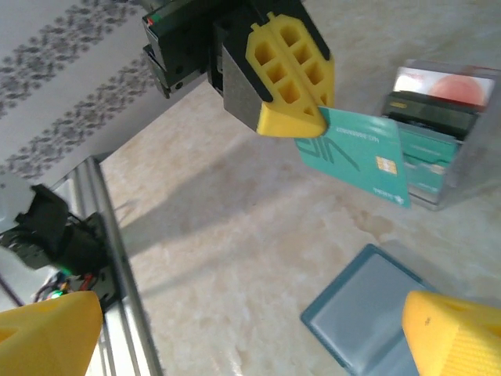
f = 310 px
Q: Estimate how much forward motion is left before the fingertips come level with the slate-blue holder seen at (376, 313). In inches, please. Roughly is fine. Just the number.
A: 5
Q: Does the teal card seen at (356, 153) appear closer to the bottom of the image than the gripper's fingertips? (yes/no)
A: No.
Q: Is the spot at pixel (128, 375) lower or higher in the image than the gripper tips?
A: Lower.
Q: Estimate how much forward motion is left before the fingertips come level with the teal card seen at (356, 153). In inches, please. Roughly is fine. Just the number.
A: 3
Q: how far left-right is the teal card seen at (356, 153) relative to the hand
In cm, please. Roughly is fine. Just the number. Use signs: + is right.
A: +6
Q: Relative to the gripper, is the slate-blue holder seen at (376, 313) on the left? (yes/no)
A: No.
